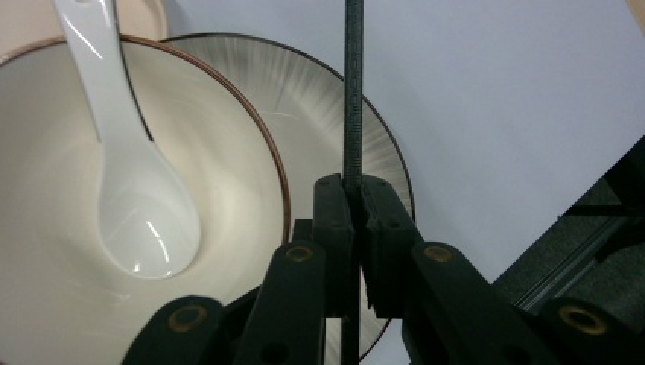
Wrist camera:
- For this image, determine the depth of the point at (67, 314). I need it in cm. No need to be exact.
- That's 13 cm.
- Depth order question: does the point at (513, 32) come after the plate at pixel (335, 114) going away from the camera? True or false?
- True
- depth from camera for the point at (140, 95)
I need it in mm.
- That's 124 mm.
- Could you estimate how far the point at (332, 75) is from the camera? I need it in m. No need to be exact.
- That's 0.15 m.
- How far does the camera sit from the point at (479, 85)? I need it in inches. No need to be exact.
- It's 8 in away.
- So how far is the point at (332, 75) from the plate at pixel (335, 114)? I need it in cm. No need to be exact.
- I'd say 2 cm.
